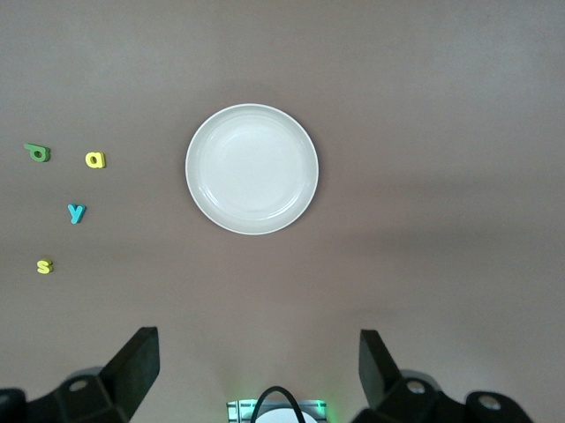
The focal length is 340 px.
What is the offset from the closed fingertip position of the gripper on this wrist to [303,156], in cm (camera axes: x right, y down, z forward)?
(3.9, -14.5, 35.1)

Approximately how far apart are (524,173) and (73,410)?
630 mm

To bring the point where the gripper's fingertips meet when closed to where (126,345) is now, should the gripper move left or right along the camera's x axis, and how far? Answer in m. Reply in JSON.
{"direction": "left", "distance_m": 0.050}

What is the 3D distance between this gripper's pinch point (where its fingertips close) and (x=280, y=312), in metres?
0.464

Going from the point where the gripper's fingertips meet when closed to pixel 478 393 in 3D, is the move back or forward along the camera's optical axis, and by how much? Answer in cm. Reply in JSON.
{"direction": "back", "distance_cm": 6.5}

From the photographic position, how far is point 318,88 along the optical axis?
497 millimetres

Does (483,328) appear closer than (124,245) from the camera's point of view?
No

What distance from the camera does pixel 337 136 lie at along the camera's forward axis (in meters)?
0.518

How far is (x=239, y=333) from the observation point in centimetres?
62.6

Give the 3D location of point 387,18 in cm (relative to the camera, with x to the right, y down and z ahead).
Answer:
(14.3, -27.0, 47.0)

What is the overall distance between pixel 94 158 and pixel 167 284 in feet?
0.784

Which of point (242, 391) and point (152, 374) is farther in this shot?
point (242, 391)

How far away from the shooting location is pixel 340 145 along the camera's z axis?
52.2 cm

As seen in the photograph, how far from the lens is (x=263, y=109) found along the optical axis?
488mm

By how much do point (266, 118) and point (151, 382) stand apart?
16.40 inches

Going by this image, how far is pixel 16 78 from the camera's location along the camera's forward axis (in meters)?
0.495

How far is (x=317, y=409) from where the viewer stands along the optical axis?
67.9 centimetres

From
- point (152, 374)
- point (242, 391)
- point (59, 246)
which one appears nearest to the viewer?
point (152, 374)

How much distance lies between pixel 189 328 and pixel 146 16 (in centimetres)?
51.0

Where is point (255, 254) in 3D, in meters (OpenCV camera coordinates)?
(-0.049, 0.070, 0.578)

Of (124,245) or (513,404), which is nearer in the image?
(513,404)

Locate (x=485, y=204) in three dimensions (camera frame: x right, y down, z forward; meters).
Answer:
(0.325, -0.014, 0.548)

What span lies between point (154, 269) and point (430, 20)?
22.59 inches

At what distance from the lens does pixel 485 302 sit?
0.602m

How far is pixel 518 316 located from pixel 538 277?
3.22 inches

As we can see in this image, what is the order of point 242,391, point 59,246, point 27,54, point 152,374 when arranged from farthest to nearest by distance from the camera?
1. point 242,391
2. point 59,246
3. point 27,54
4. point 152,374

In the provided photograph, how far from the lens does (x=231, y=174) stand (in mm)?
531
